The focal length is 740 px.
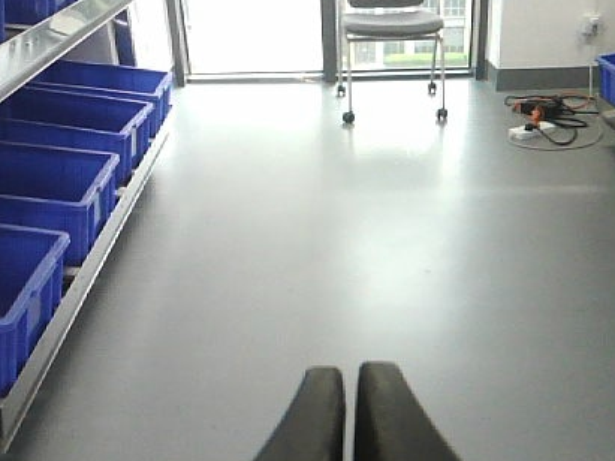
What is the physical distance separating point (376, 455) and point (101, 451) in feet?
5.10

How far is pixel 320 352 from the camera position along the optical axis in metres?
1.79

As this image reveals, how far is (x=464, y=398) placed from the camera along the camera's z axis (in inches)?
63.15

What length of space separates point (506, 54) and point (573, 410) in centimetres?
265.9

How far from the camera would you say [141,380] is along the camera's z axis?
1738mm

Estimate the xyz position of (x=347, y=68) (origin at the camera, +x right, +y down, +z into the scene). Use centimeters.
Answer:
(20.2, -81.3, 368.8)

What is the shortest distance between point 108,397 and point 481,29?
3077 millimetres

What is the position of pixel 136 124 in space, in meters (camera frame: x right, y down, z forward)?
(-0.517, -0.322, 2.293)

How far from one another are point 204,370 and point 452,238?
93.5 cm

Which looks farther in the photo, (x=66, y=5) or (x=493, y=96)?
(x=493, y=96)

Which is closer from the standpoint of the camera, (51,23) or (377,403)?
(377,403)

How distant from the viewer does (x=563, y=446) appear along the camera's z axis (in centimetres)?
144.9

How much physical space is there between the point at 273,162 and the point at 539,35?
1677 mm

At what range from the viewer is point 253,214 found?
2.56m

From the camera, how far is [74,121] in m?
2.42

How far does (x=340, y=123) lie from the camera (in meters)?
3.46

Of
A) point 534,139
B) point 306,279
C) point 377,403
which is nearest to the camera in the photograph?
point 377,403

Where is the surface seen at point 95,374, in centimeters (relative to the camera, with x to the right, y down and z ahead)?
(-49.7, 33.9, 177.9)

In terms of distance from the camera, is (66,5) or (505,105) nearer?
(66,5)

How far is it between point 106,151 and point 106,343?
0.58 m

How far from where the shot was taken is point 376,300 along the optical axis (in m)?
2.00

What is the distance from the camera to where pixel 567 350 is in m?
1.73

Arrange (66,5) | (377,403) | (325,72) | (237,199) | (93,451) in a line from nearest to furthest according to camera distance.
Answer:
(377,403)
(93,451)
(66,5)
(237,199)
(325,72)
